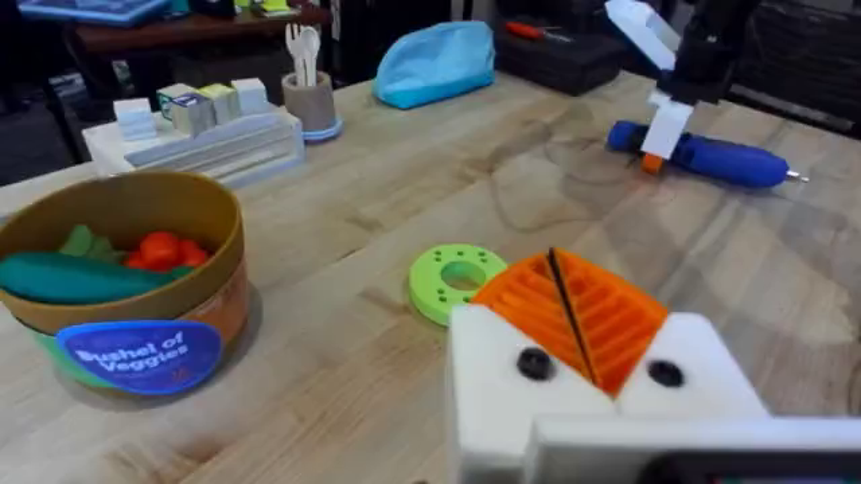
Q: Which is further off, the blue pouch or the blue screwdriver? Answer in JSON.
A: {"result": "blue pouch"}
Q: Not the length, the width: how wide is the blue pouch, in m? Roughly is fine. Answer in JSON.
A: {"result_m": 0.10}
